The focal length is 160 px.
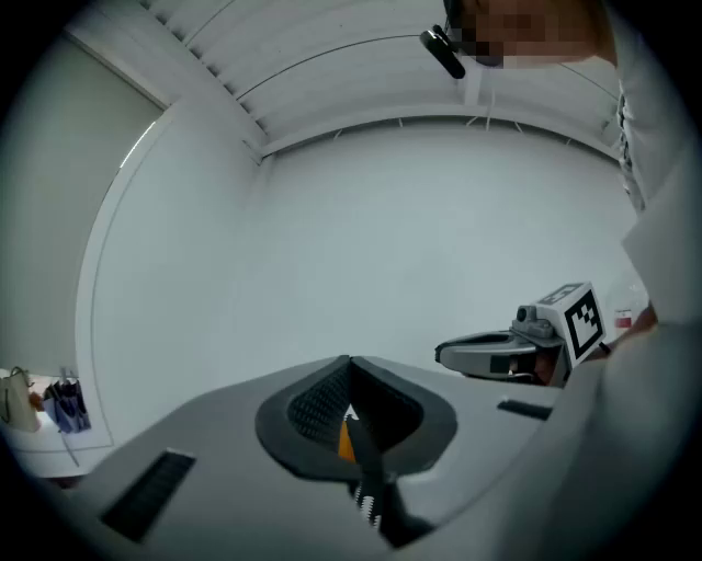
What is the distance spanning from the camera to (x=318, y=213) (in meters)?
1.165

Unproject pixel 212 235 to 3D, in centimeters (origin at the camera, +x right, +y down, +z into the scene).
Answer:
(-108.4, -33.7, 108.2)

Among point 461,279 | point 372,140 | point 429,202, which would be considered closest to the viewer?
point 461,279

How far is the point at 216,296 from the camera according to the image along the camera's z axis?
1.121 m

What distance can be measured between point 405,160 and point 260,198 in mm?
1326

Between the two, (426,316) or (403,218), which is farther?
(403,218)

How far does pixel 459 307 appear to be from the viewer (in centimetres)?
77.6

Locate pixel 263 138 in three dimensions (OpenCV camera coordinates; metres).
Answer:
(-0.920, -1.520, 1.374)

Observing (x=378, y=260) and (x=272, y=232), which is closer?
(x=378, y=260)

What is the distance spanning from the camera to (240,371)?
1.042 metres

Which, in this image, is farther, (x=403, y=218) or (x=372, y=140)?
(x=372, y=140)

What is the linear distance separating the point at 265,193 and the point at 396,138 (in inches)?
51.38

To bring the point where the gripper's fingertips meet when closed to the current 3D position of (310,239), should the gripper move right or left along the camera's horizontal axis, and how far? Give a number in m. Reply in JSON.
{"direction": "left", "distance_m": 0.268}

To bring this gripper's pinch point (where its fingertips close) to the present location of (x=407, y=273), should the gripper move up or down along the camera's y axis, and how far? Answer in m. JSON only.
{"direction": "up", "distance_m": 0.074}

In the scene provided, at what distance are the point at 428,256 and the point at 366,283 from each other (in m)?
0.386

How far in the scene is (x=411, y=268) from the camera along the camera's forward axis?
89.6cm

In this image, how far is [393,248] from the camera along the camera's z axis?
37.54 inches

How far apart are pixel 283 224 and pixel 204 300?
0.864 meters

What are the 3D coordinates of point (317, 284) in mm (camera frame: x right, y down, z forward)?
(-193, 47, 1034)

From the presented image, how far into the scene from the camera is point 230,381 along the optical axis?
41.09 inches

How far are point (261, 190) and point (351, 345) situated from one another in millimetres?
1599

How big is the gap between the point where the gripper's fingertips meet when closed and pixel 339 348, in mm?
873

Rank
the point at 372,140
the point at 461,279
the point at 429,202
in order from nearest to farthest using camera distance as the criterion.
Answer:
the point at 461,279 < the point at 429,202 < the point at 372,140

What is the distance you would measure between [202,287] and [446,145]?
2.216 metres

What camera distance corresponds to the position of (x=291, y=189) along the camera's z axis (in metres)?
1.323

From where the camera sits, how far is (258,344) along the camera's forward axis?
105.2 cm

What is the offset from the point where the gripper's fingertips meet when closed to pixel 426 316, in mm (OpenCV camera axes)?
(408, 155, 707)
